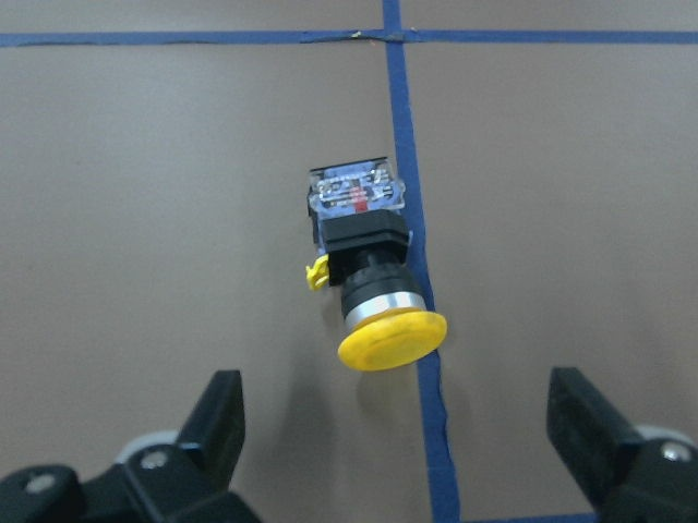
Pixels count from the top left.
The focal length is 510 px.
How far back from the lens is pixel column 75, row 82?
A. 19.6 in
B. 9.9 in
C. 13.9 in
B. 9.9 in
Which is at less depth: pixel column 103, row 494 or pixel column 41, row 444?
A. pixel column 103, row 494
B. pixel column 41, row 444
A. pixel column 103, row 494
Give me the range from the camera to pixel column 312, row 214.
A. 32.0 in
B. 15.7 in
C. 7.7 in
C. 7.7 in
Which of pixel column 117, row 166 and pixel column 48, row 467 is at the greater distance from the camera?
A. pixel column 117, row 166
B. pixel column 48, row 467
A. pixel column 117, row 166
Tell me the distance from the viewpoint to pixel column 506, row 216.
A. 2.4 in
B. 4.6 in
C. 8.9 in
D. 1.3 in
C. 8.9 in
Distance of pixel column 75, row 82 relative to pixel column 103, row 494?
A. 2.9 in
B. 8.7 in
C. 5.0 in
B. 8.7 in
